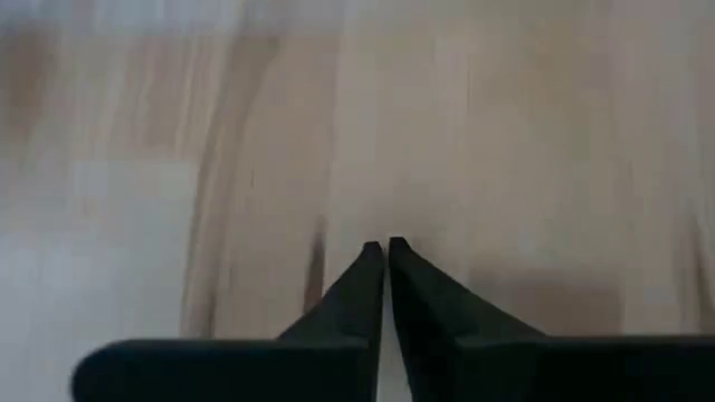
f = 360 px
<question>Is the spot at column 170, row 40 out past 6.6 cm from the camera?
A. No B. Yes</question>
<answer>B</answer>
<question>Distance of the spot at column 404, row 92 from the lens?
A. 5.8 cm B. 11.4 cm</question>
<answer>B</answer>
<question>dist the spot at column 85, row 76 to the spot at column 404, row 92?
A. 5.7 cm B. 38.2 cm C. 10.8 cm D. 20.3 cm</question>
<answer>C</answer>
